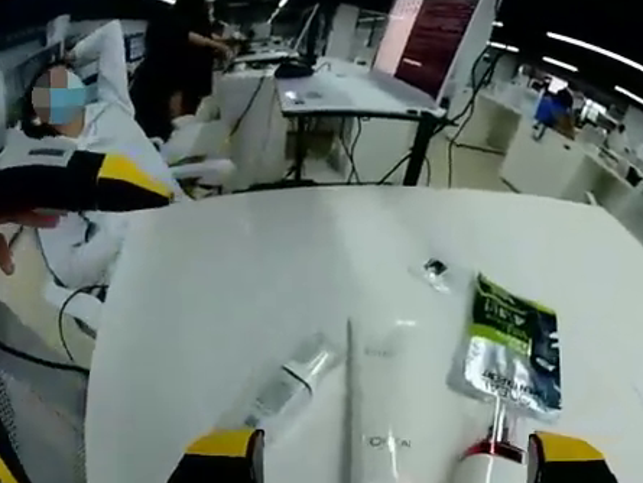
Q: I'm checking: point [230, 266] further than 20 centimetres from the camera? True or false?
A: True
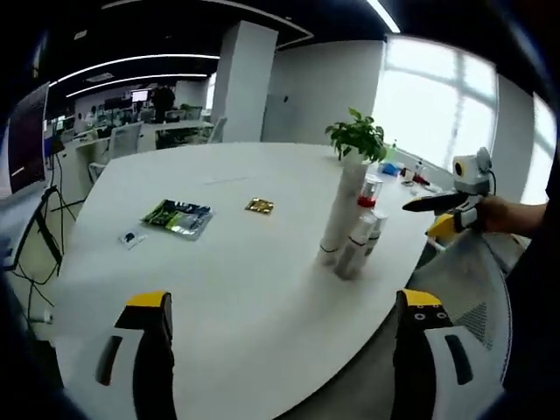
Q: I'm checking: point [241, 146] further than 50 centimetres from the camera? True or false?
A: True
